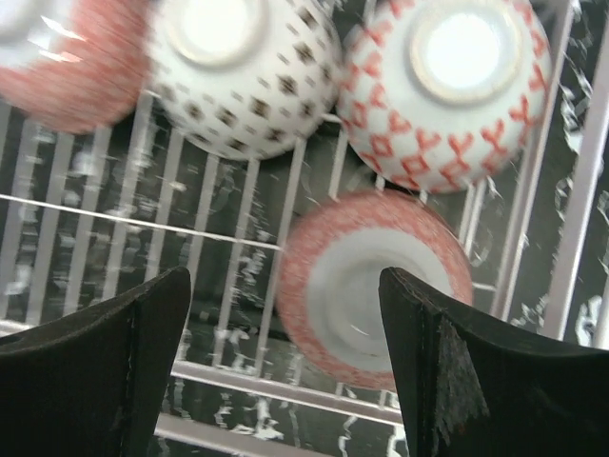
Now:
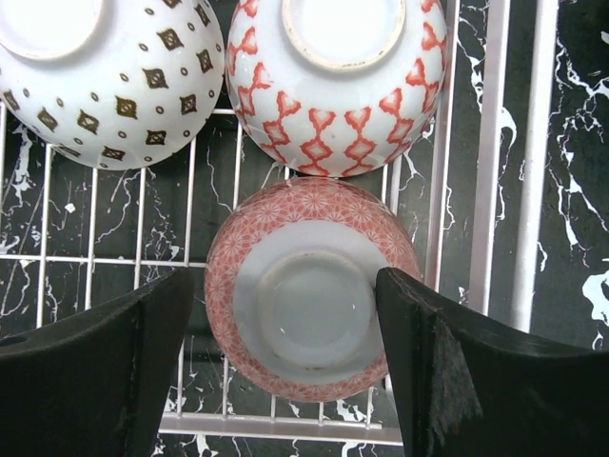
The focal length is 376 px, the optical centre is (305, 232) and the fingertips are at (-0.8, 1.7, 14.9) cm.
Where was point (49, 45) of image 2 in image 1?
[212, 52]
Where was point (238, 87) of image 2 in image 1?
[353, 101]
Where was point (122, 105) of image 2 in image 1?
[257, 105]
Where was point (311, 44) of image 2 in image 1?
[431, 75]
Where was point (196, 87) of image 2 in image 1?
[317, 96]
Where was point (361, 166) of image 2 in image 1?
[450, 184]
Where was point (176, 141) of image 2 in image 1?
[289, 140]
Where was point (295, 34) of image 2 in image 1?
[419, 65]
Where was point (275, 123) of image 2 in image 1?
[382, 137]
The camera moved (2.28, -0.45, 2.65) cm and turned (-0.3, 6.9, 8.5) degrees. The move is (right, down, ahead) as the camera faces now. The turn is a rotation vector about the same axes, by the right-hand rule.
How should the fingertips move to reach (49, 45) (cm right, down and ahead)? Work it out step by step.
In image 1: (212, 52)
Lens distortion: small
With the camera's turn undone = (212, 52) rotated by (0.3, -6.9, -8.5) degrees = (135, 62)
Parallax in x = 135 - 49 = 86 px
Pixels from centre = 135 - 305 = -170 px
Depth = (focal length * move right - pixels from centre * move ahead) / parallax = (376 * 2.28 - (-170) * 2.65) / 86 = (857.28 - (-450.5)) / 86 = 1307.78 / 86 = 15.2 cm
Right of the camera ≈ -10.5 cm
Down from the camera ≈ -7.7 cm
From the fingertips = (right, down, depth) - fingertips = (-10.5, -7.7, 15.2) - (-0.8, 1.7, 14.9) = (-9.7, -9.4, 0.3) cm
If I closed now, would that point be between the fingertips? no
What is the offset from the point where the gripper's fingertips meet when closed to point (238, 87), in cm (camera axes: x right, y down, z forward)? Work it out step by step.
In image 1: (353, 101)
Lens distortion: small
With the camera's turn undone = (353, 101) rotated by (0.3, -6.9, -8.5) degrees = (288, 97)
Parallax in x = 288 - 238 = 50 px
Pixels from centre = 288 - 305 = -17 px
Depth = (focal length * move right - pixels from centre * move ahead) / parallax = (376 * 2.28 - (-17) * 2.65) / 50 = (857.28 - (-45.05)) / 50 = 902.33 / 50 = 18.0 cm
Right of the camera = (x - centre x) * depth / focal length = (238 - 305) * 18.0 / 376 = -3.2 cm
Down from the camera = (y - centre y) * depth / focal length = (87 - 232) * 18.0 / 376 = -6.9 cm
From the fingertips = (right, down, depth) - fingertips = (-3.2, -6.9, 18.0) - (-0.8, 1.7, 14.9) = (-2.4, -8.6, 3.1) cm
If I closed now, would that point be between the fingertips? no
